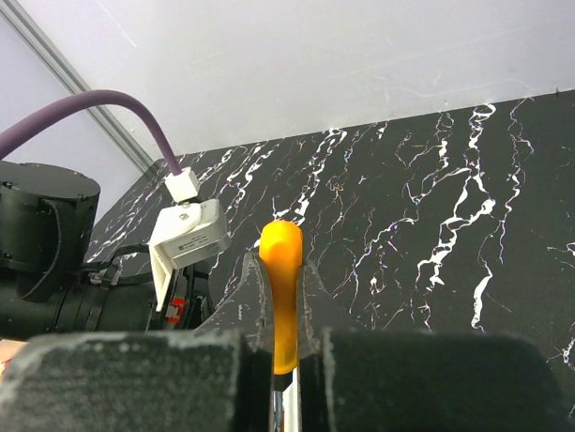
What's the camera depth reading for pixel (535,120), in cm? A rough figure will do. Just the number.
40

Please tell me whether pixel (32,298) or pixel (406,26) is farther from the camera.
pixel (406,26)

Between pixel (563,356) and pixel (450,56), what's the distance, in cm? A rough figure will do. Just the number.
35

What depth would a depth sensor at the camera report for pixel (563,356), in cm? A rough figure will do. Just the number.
23

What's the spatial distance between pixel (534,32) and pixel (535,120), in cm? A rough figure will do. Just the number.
9

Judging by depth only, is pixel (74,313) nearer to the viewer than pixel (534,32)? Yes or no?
Yes.

